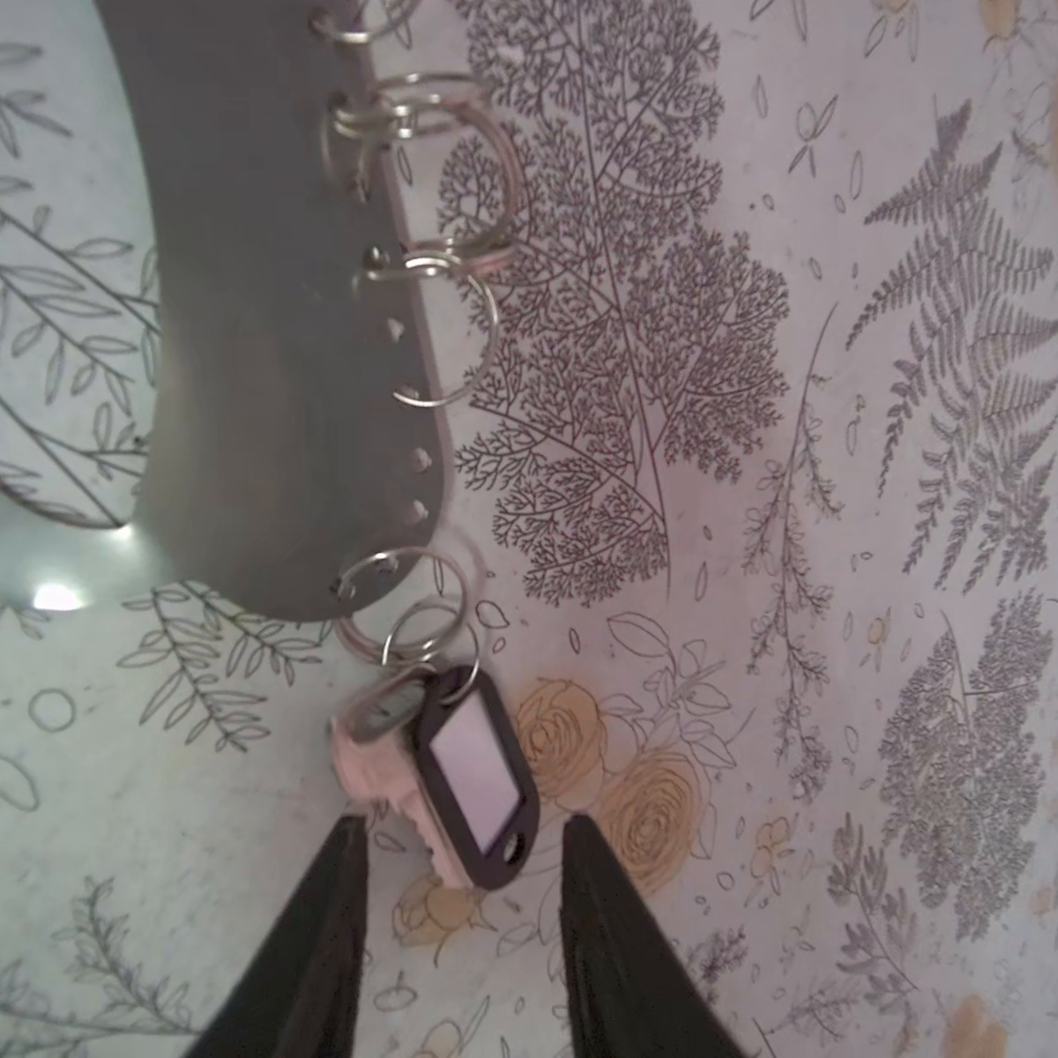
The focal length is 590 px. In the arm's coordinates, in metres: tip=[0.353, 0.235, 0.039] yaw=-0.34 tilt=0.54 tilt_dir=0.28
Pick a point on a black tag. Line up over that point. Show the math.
Black tag: at (465, 747)
Going straight down, the gripper lands at: (414, 789)
Error right in the image ~ 0.011 m
Error up in the image ~ 0.005 m
Image right, in the arm's axes = (cos(yaw), sin(yaw)) = (cos(-0.34), sin(-0.34)) = (0.943, -0.333)
Image up, in the arm's axes = (-sin(yaw), cos(yaw)) = (0.333, 0.943)
Move = error right * image right + error up * image up = 0.011 * (0.943, -0.333) + 0.005 * (0.333, 0.943) = (0.012, 0.001) m
New position = tip + move = (0.353, 0.235) + (0.012, 0.001) = (0.365, 0.236) m
Distance to move = sqrt(0.012**2 + 0.001**2) = 0.012 m
Already lined up (within 0.02 m)? 0.012 < 0.02, so yes
